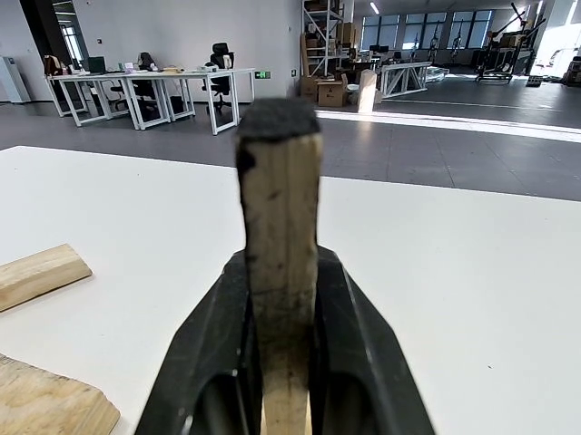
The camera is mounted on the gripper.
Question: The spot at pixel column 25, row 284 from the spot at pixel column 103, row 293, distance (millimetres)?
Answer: 67 millimeters.

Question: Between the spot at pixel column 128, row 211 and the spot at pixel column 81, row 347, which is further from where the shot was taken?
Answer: The spot at pixel column 128, row 211.

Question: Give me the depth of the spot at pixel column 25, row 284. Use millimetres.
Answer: 241 millimeters.

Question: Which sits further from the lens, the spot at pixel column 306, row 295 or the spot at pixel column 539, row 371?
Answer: The spot at pixel column 539, row 371.

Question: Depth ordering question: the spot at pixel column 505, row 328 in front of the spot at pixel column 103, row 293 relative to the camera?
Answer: Yes.

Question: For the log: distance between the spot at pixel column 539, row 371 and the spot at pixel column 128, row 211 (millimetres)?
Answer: 444 millimeters.

